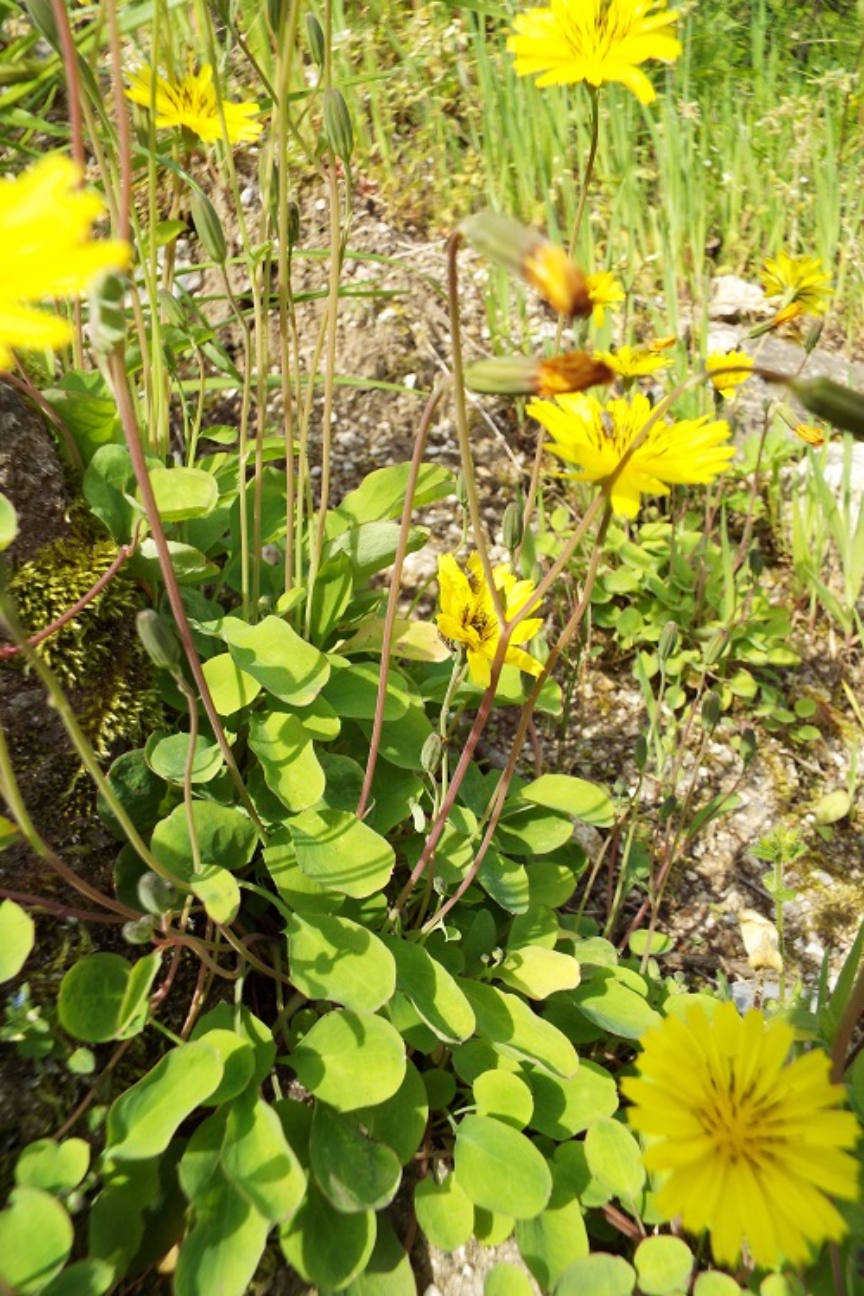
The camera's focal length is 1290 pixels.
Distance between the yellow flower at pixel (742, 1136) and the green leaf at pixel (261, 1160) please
Roughly 2.4 inches in a straight line.
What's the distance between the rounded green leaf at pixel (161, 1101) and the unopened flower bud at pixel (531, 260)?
Straight line: 4.5 inches.
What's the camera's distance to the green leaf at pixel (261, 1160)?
I'd say 6.6 inches.
